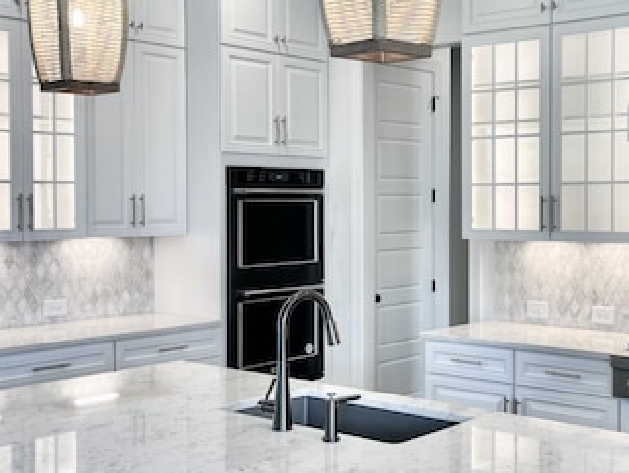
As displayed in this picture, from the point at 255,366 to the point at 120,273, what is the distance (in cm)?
91

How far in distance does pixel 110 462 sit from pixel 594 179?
280 centimetres

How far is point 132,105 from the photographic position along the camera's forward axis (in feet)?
16.7

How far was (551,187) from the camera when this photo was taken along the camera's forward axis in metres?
4.48

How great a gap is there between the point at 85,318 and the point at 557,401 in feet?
8.39

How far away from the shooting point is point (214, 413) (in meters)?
2.82

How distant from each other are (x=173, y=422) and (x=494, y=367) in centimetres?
211

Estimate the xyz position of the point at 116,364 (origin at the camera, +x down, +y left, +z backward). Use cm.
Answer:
(62, 95, -473)

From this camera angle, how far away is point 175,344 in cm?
498

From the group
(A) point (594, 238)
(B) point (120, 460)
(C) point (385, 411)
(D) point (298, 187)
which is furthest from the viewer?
(D) point (298, 187)

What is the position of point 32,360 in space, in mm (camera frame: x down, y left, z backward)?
(555, 1257, -4441)

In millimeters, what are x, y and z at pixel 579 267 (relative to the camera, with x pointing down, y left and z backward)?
(162, -1352, -4722)

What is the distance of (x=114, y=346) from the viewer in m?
4.71

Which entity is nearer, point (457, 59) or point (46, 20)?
point (46, 20)

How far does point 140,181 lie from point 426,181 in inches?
80.0

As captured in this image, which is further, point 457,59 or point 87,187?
point 457,59

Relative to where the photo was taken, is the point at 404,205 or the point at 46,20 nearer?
the point at 46,20

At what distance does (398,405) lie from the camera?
2.86 metres

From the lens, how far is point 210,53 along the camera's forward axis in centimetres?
518

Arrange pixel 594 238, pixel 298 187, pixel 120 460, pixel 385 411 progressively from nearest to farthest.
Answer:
pixel 120 460 < pixel 385 411 < pixel 594 238 < pixel 298 187

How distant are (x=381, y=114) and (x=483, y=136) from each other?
49.0 inches

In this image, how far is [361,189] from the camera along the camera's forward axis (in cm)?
573

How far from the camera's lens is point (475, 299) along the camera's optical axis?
5157 mm
